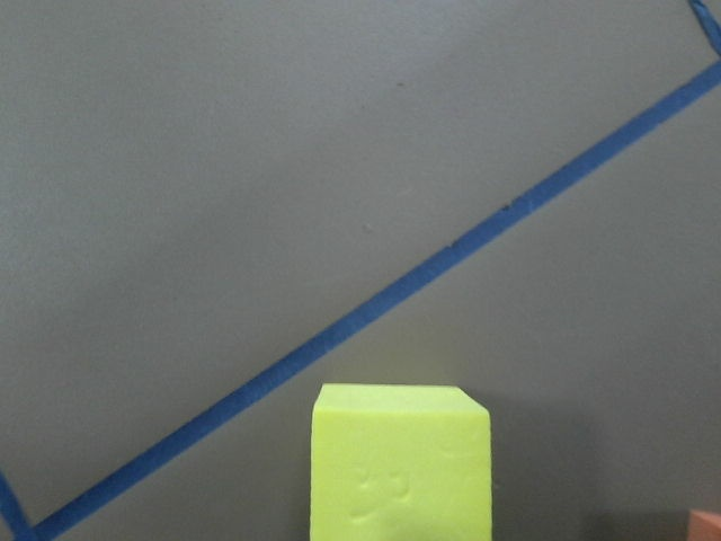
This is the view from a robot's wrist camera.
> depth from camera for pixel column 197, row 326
Looks like 242 mm.
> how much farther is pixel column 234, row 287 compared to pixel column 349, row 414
It's 62 mm farther away.
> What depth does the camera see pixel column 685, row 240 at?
Pixel column 685, row 240 sits about 246 mm away.
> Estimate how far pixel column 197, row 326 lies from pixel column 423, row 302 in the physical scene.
That's roughly 105 mm.
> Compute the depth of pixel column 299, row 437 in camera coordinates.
Looks like 239 mm.
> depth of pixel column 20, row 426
The camera is 239 mm from pixel column 20, row 426.
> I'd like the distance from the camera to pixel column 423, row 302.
Its depth is about 244 mm.
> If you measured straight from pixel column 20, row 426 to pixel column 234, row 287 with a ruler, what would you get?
About 116 mm.
